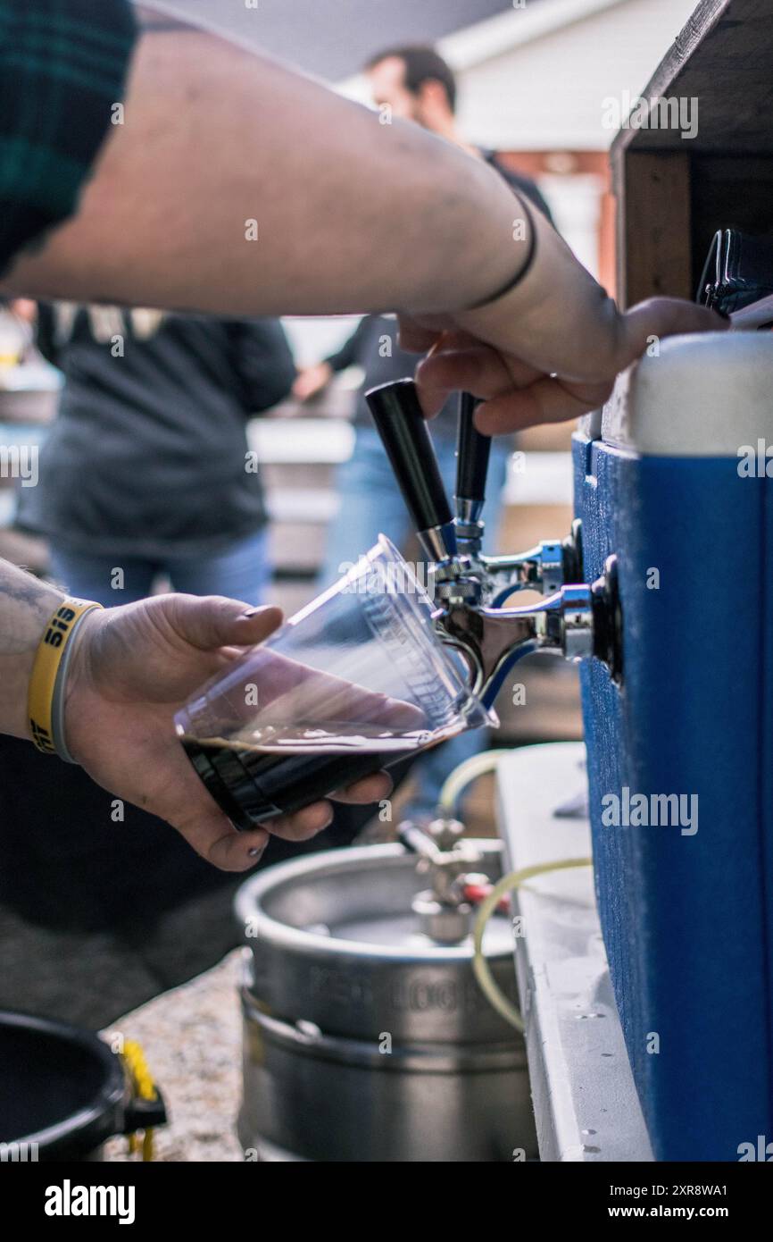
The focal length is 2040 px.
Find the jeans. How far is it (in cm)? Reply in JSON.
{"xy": [394, 521], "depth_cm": 387.7}
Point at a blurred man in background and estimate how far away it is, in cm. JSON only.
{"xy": [380, 364], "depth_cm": 364.3}
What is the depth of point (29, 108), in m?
1.105
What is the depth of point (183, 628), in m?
1.605
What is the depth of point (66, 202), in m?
1.122
